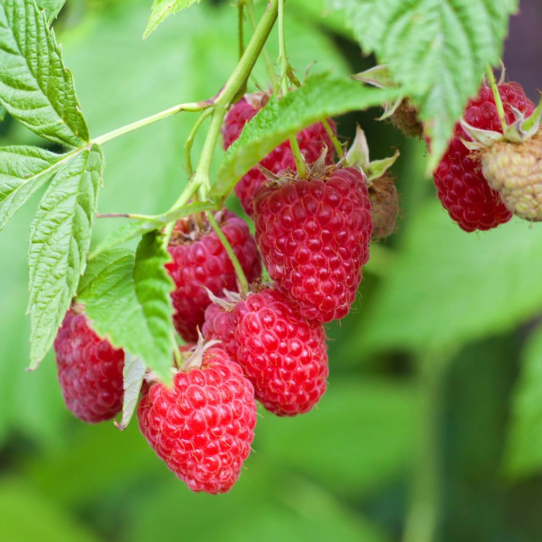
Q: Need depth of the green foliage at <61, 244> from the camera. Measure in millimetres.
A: 179 mm
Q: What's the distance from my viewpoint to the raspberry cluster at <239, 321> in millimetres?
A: 193 mm
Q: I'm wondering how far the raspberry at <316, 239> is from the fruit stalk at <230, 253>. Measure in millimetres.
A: 15 mm
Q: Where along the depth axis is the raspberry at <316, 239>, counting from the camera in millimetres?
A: 187 mm
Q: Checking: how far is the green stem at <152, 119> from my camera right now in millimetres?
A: 184 mm
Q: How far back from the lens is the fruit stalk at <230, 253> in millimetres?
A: 192 mm
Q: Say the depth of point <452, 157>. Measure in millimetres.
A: 188 mm
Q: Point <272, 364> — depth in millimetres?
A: 195 mm
